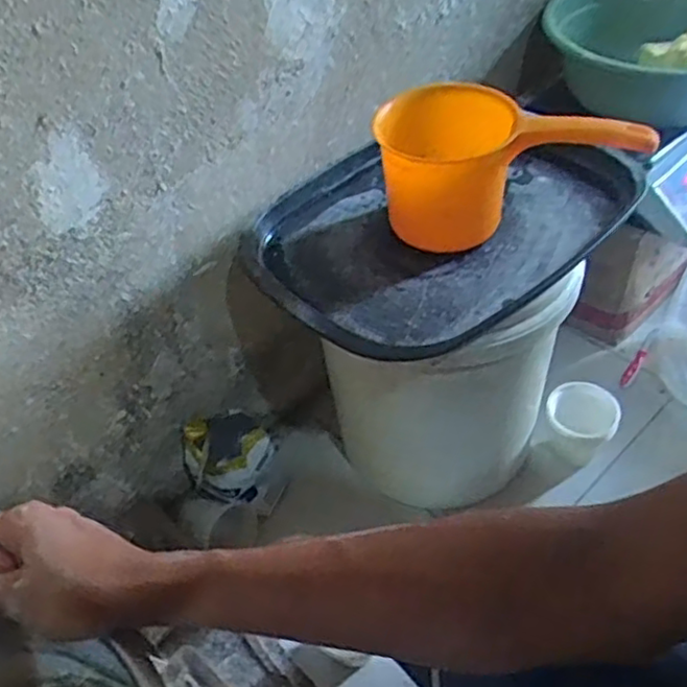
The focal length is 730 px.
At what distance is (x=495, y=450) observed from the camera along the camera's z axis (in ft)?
2.95

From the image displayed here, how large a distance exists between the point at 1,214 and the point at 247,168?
270 mm

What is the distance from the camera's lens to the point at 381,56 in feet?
2.87

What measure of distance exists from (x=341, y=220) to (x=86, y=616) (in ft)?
1.70

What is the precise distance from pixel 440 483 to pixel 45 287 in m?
0.53

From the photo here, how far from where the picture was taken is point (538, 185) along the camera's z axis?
32.40 inches

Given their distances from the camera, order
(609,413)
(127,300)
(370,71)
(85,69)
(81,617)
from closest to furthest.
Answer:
1. (81,617)
2. (85,69)
3. (127,300)
4. (370,71)
5. (609,413)

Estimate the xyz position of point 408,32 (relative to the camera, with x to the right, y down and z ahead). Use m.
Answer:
(0.080, -0.382, 0.895)

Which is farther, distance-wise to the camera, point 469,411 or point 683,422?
point 683,422

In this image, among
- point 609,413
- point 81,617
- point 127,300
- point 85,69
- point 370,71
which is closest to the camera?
point 81,617

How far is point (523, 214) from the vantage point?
0.79 metres

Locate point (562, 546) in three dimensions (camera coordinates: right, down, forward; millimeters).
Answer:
(106, 99, 354)

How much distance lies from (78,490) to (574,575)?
63.8cm

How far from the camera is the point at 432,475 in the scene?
3.002ft

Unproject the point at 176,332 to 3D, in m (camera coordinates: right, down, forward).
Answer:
(-0.191, -0.013, 0.835)

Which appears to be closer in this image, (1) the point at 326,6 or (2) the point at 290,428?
(1) the point at 326,6

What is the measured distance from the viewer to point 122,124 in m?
0.67

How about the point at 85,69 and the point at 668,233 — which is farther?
the point at 668,233

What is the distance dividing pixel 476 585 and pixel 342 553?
71mm

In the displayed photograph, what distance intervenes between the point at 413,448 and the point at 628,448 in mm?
361

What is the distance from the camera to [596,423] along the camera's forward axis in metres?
0.97

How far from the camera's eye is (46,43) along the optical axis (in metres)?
0.59

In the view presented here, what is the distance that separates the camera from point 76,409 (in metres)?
0.78
